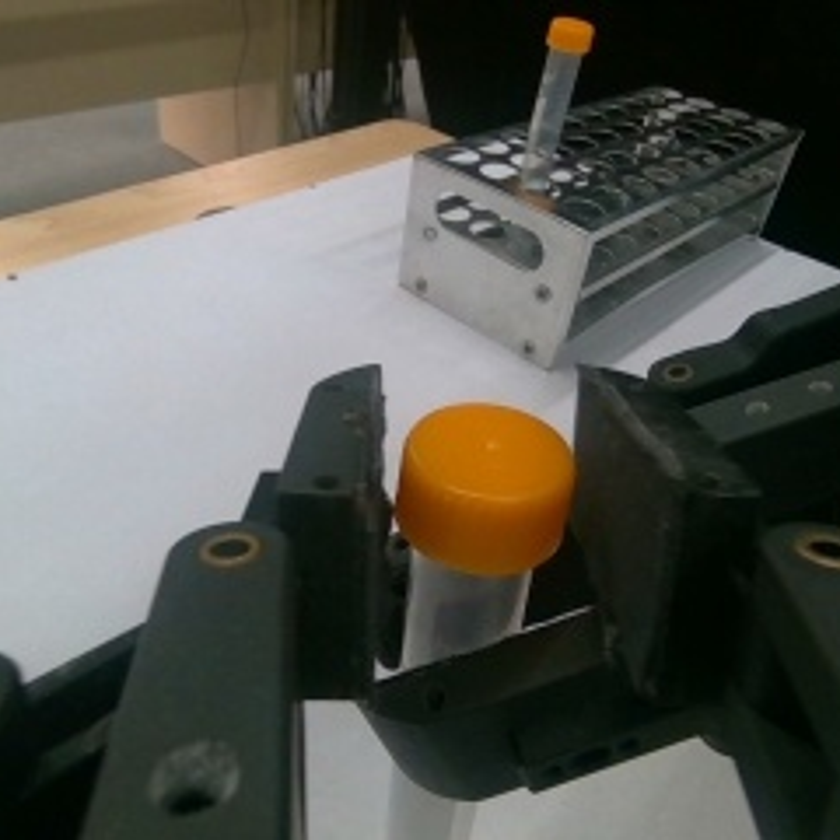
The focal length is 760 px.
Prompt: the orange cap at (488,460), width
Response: 20 mm

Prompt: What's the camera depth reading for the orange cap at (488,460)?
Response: 90 mm

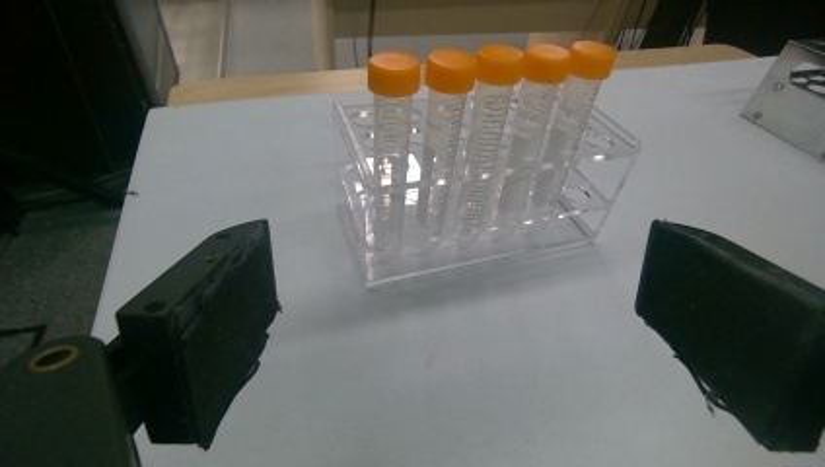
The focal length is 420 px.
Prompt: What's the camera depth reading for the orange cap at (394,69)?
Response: 162 mm

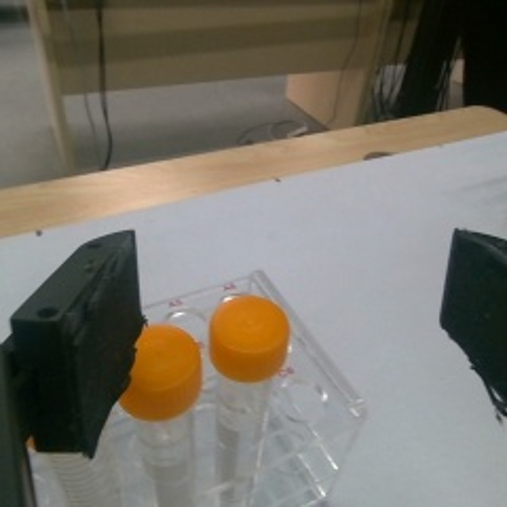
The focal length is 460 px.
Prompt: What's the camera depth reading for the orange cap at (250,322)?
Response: 116 mm

